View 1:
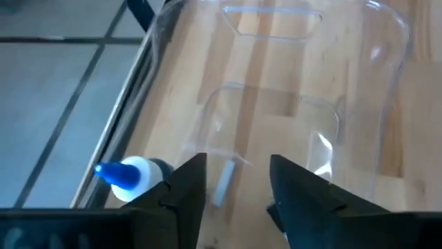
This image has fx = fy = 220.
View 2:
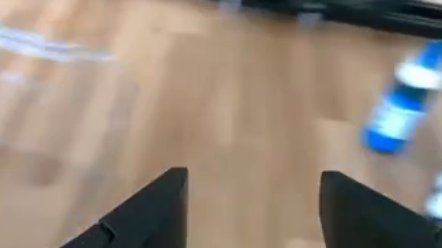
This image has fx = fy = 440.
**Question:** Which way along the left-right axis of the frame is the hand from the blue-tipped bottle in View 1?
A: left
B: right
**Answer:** B

